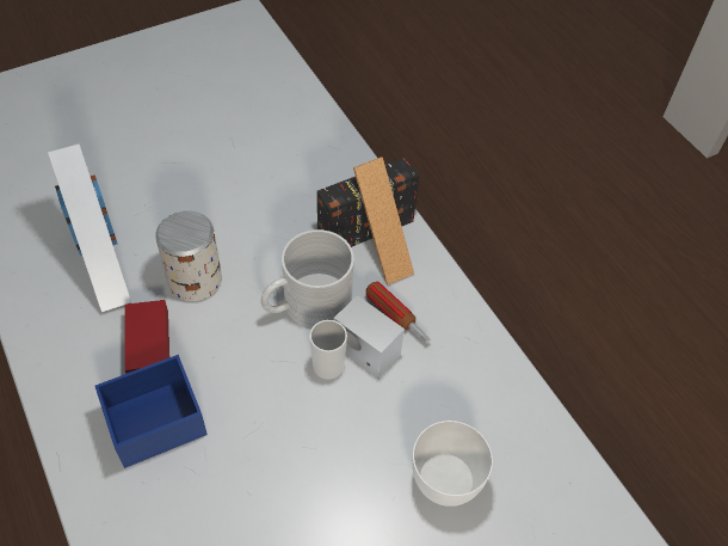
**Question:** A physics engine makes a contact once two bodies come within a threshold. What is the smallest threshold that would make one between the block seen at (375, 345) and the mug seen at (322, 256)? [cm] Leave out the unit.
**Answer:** 1.5

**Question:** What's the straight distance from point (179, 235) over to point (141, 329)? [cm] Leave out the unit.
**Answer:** 13.0

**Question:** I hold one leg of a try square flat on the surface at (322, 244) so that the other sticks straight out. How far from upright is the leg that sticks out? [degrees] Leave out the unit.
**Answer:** 90

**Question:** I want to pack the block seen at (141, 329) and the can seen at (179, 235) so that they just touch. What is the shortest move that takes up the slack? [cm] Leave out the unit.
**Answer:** 2.2

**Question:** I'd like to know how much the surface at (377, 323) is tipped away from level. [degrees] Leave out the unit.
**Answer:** 0

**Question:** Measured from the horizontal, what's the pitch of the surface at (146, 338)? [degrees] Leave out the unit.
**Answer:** 0

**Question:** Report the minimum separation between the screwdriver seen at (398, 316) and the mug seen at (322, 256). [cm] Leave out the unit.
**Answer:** 1.8

